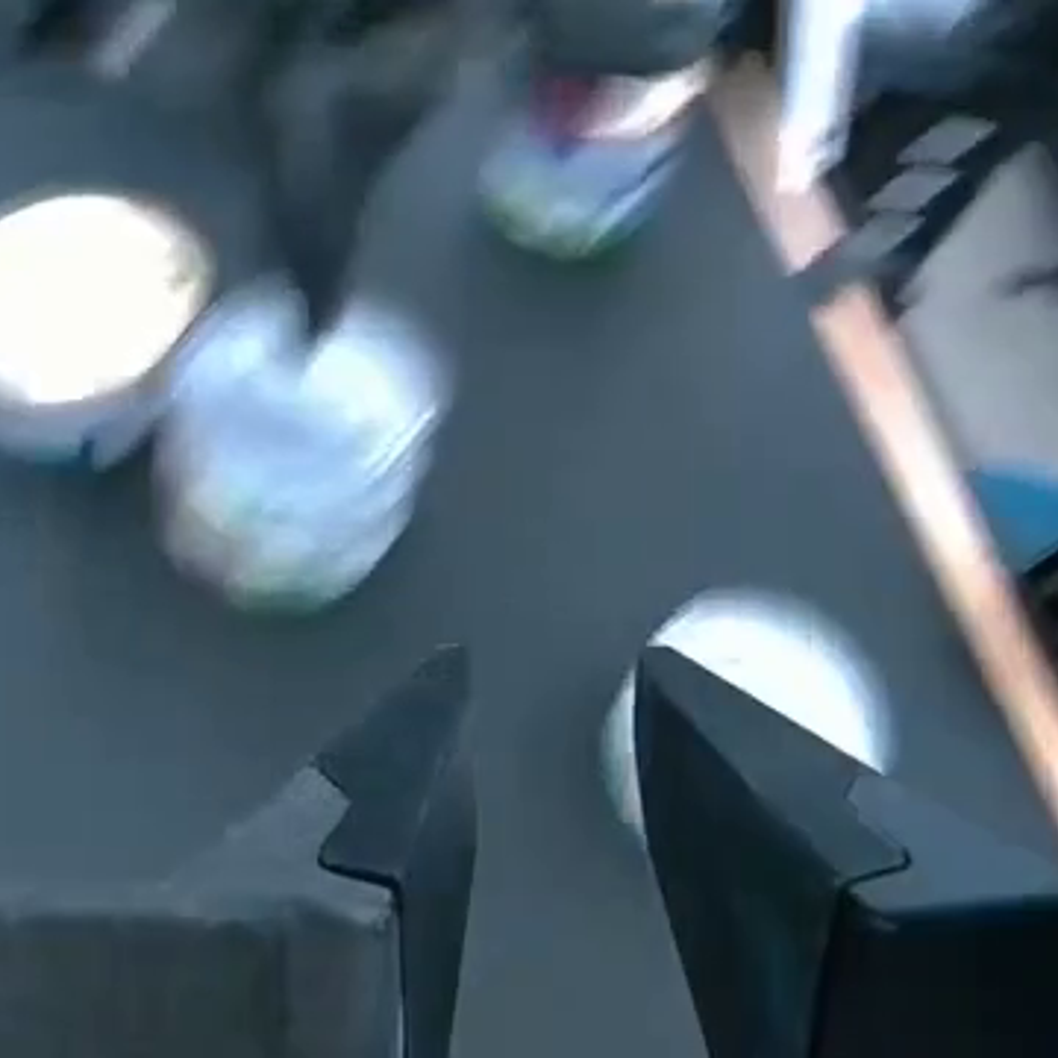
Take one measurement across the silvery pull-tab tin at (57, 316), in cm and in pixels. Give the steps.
Real size ≈ 10.7 cm
Edges: (4, 451), (108, 191)
Size in the image = √((108 - 4)² + (451 - 191)²) = 280 px
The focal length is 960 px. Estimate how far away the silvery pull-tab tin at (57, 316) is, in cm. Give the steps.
Distance = focal length × real size / size in the image = 960 × 10.7 / 280 = 36.7 cm
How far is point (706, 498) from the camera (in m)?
0.406
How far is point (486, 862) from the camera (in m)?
0.298
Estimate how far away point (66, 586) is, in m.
0.319
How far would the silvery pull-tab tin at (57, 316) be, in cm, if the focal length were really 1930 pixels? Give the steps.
Distance = focal length × real size / size in the image = 1930 × 10.7 / 280 = 73.8 cm
